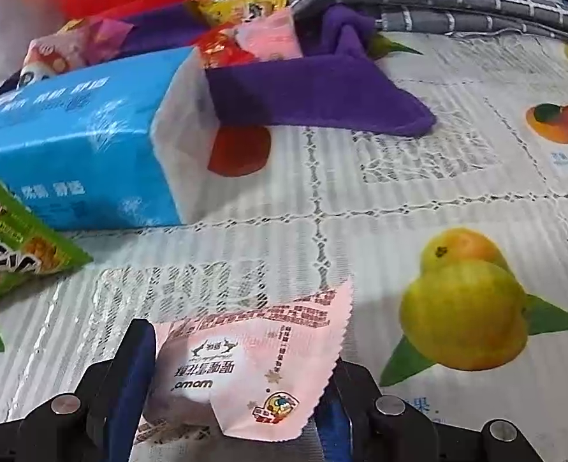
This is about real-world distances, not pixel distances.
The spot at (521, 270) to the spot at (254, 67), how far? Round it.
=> Approx. 0.17 metres.
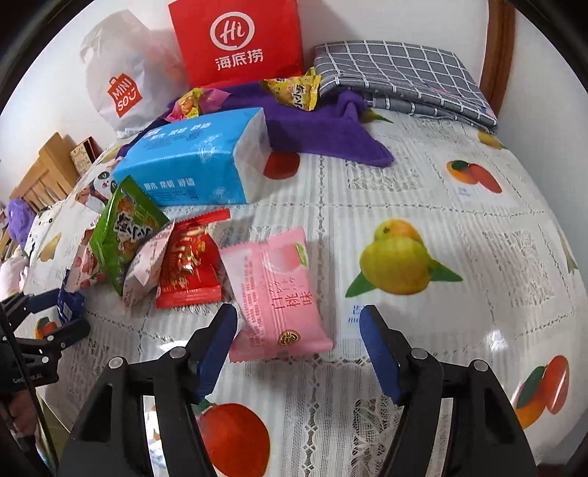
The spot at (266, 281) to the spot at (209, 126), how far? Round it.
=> Approx. 0.15 metres.
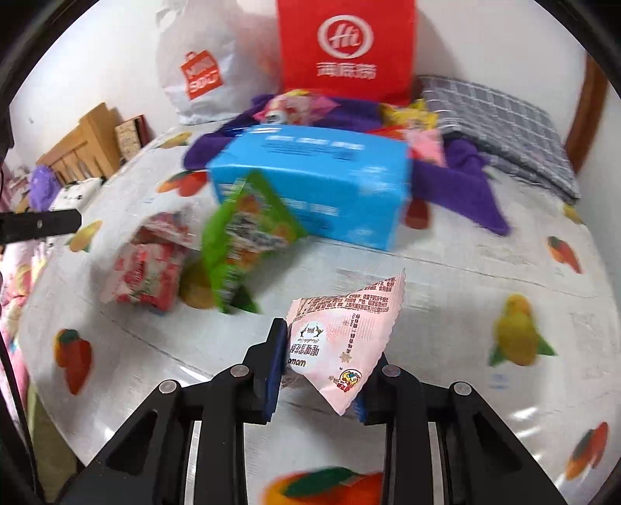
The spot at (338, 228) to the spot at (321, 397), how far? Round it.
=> Approx. 0.12 metres.
